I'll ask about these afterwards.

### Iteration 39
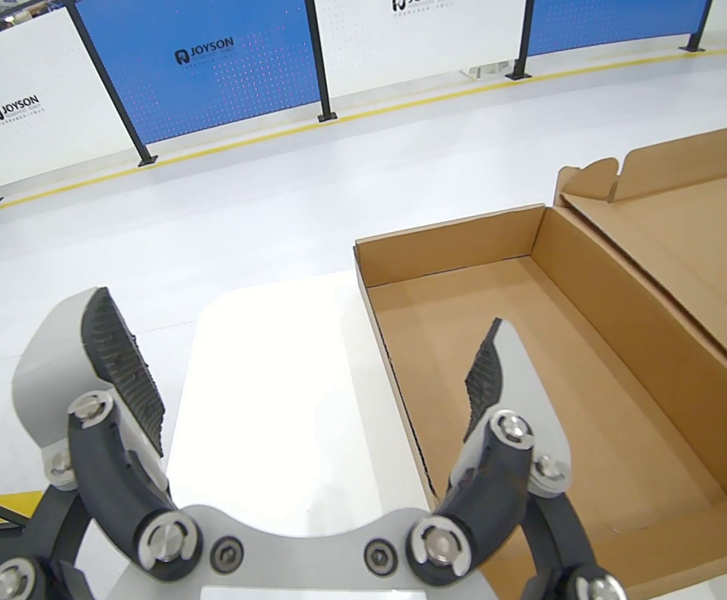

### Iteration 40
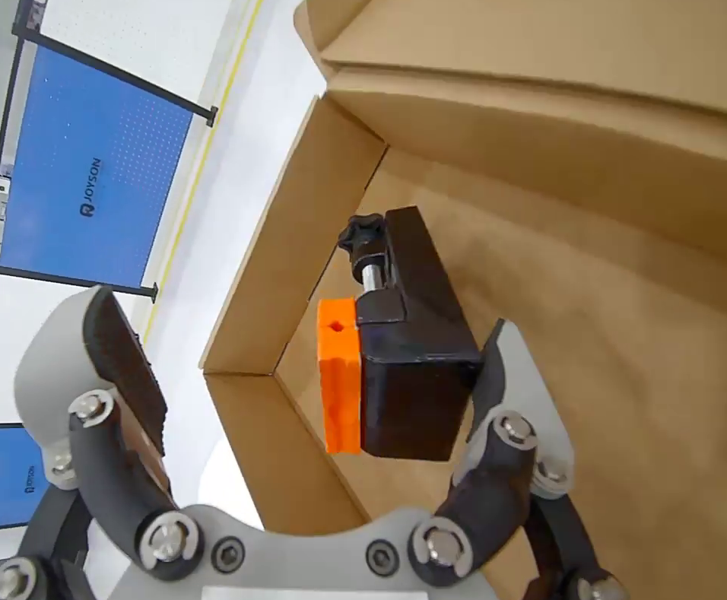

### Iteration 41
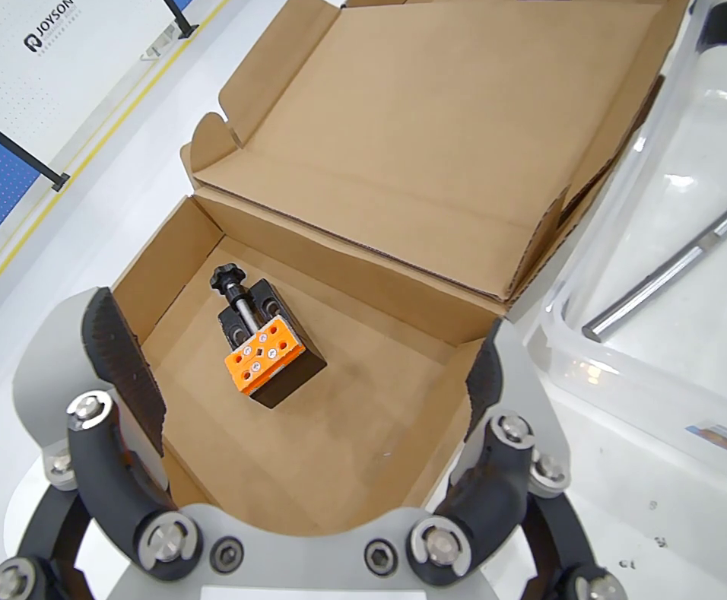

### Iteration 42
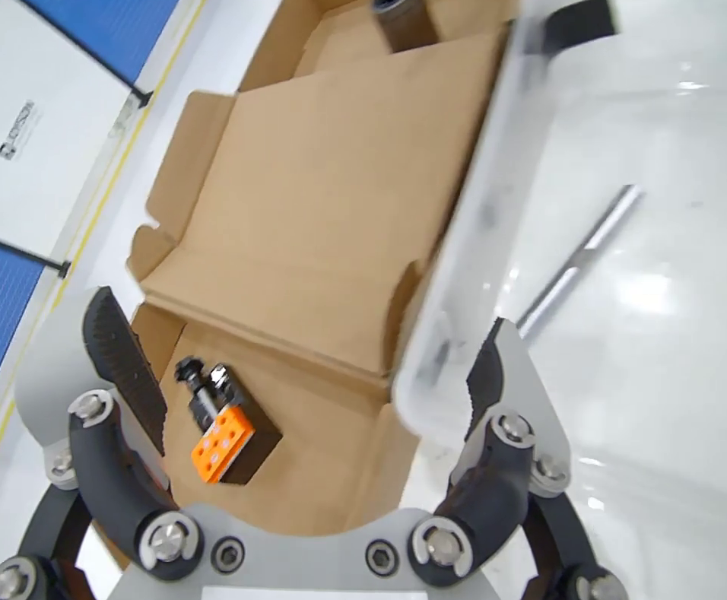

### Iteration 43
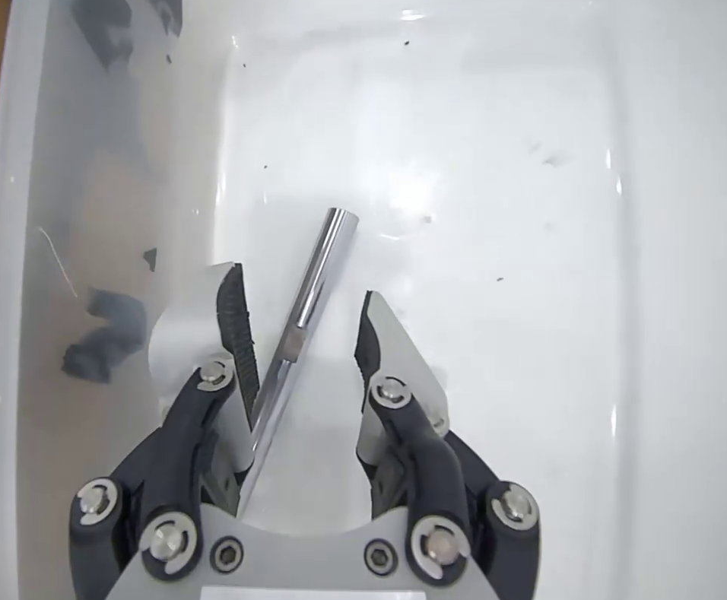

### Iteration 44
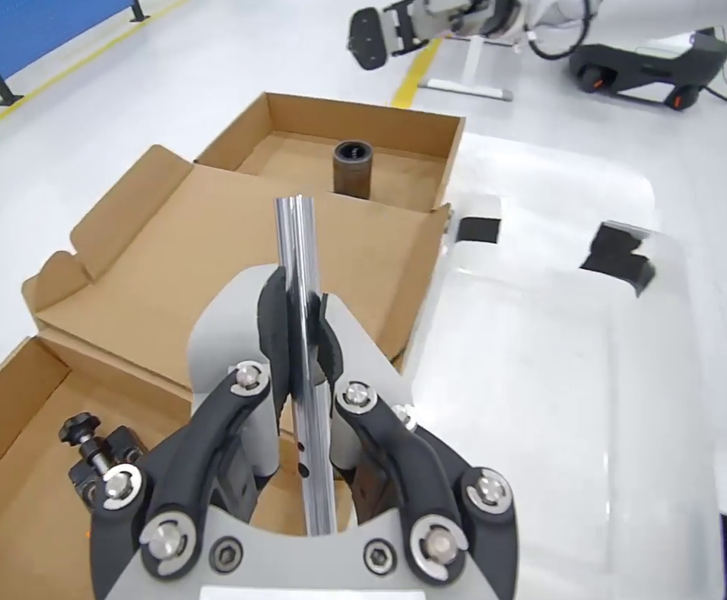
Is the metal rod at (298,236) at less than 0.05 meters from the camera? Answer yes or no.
no
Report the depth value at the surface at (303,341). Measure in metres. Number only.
0.13
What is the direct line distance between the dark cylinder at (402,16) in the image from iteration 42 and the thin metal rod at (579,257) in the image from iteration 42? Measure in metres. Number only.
0.28
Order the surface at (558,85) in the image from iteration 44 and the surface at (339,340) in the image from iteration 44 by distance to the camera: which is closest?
surface at (339,340) in the image from iteration 44
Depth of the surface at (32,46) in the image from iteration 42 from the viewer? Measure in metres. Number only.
1.74
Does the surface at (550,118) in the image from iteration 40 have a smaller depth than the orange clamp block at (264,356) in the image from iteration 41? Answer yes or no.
yes
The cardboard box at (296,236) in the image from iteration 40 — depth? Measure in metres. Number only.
0.24
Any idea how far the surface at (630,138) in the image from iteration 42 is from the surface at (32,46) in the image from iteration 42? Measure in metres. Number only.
2.93
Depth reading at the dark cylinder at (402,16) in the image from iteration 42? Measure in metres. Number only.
0.35
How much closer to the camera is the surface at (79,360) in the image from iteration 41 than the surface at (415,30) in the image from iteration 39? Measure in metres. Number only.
2.27
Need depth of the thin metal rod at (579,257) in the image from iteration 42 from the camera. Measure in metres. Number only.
0.26
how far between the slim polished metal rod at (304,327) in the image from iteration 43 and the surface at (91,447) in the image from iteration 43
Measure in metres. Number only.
0.09
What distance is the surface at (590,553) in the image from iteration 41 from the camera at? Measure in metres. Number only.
0.08
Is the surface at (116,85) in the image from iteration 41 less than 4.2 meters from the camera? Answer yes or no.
yes
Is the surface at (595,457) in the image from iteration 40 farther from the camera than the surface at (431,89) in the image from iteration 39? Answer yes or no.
no
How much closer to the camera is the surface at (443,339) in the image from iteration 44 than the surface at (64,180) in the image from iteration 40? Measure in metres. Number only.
1.49
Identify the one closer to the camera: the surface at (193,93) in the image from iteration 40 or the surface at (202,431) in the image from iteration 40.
surface at (202,431) in the image from iteration 40
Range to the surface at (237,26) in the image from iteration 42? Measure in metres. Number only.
2.16
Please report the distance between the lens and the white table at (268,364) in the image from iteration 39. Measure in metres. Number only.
0.37
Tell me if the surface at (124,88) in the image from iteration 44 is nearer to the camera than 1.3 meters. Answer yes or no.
no
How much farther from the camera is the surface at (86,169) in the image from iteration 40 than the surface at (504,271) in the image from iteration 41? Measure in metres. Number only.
1.71
